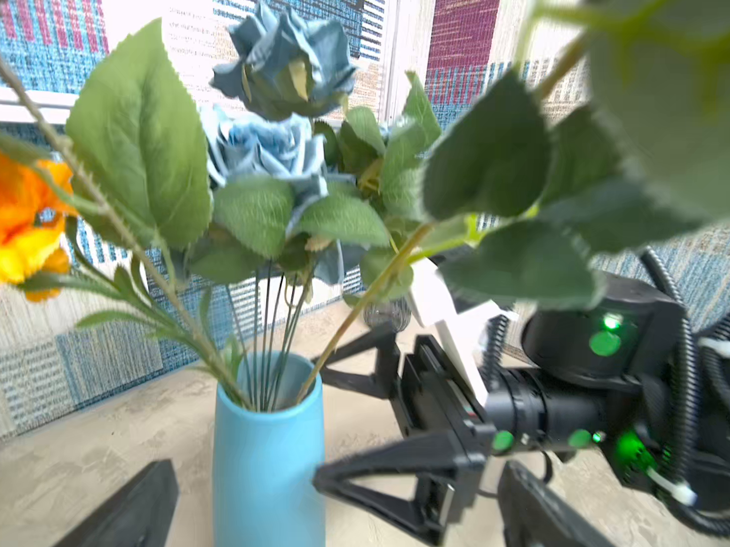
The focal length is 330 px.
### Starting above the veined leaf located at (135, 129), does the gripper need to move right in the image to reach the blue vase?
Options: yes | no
yes

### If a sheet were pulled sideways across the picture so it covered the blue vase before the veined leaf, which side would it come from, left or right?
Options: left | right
right

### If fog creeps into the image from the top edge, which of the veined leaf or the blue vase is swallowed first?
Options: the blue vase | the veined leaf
the veined leaf

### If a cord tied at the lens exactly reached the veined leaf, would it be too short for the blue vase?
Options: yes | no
yes

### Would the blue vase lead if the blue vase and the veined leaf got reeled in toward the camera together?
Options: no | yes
no

